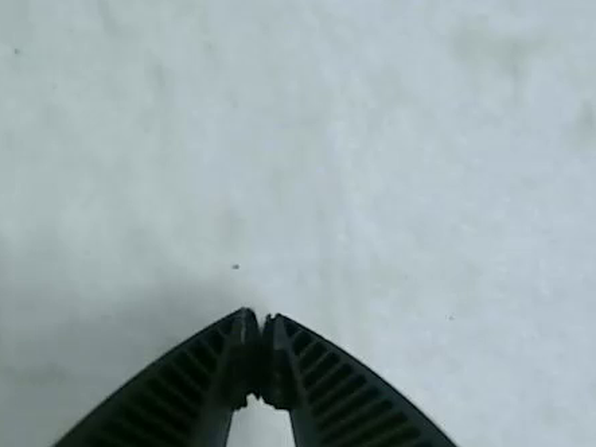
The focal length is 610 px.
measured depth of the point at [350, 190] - 13.7 centimetres
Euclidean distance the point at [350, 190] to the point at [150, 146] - 4.5 centimetres
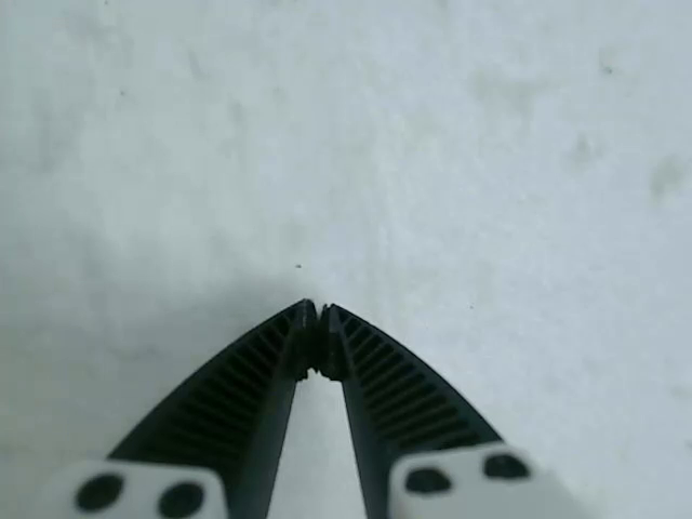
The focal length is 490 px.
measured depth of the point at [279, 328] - 11.6 centimetres
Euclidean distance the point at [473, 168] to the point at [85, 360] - 11.5 centimetres
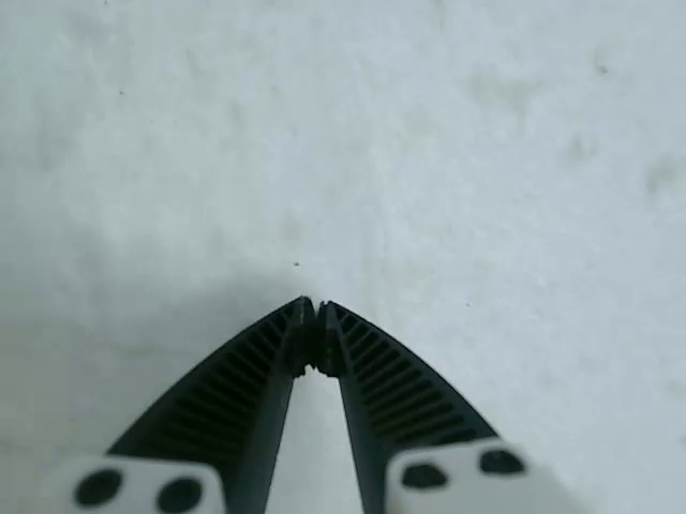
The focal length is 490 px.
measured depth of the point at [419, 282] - 13.8 centimetres
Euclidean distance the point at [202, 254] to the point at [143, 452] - 5.7 centimetres
